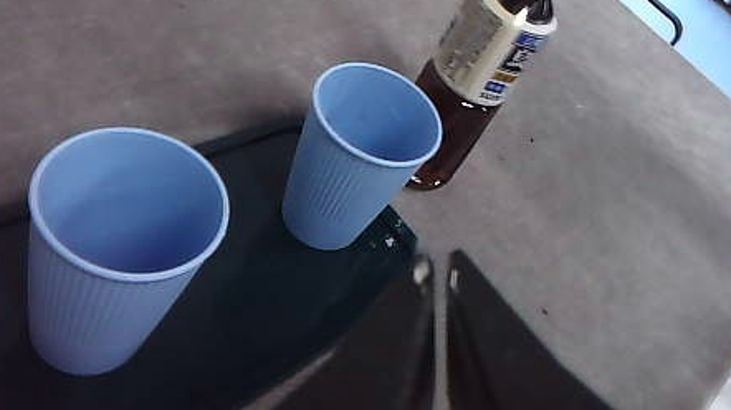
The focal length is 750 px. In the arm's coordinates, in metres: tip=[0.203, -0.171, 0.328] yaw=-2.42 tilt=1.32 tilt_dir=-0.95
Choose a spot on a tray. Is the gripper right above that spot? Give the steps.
Tray: pixel (272, 301)
Going straight down, the gripper lands: below the picture
Offset right in the picture ≈ 0.008 m
Offset up in the picture ≈ 0.214 m
Picture right, in the arm's axes = (cos(yaw), sin(yaw)) = (cos(-2.42), sin(-2.42)) = (-0.751, -0.661)
Picture up, in the arm's axes = (-sin(yaw), cos(yaw)) = (0.661, -0.751)
Move = offset right * picture right + offset up * picture up = 0.008 * (-0.751, -0.661) + 0.214 * (0.661, -0.751) = (0.135, -0.166) m
Target = tip + move = (0.203, -0.171) + (0.135, -0.166) = (0.338, -0.337) m
Distance to move = sqrt(0.135^2 + (-0.166)^2) = 0.214 m
Lined up (within 0.02 m)? 0.214 >= 0.02, so no
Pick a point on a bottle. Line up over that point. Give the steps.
Bottle: pixel (503, 20)
Going straight down, the gripper lands: below the picture
Offset right in the picture ≈ 0.096 m
Offset up in the picture ≈ 0.348 m
Picture right, in the arm's axes = (cos(yaw), sin(yaw)) = (cos(-2.42), sin(-2.42)) = (-0.751, -0.661)
Picture up, in the arm's axes = (-sin(yaw), cos(yaw)) = (0.661, -0.751)
Move = offset right * picture right + offset up * picture up = 0.096 * (-0.751, -0.661) + 0.348 * (0.661, -0.751) = (0.158, -0.325) m
Target = tip + move = (0.203, -0.171) + (0.158, -0.325) = (0.361, -0.496) m
Distance to move = sqrt(0.158^2 + (-0.325)^2) = 0.361 m
Lined up already (within 0.02 m)? 0.361 >= 0.02, so no
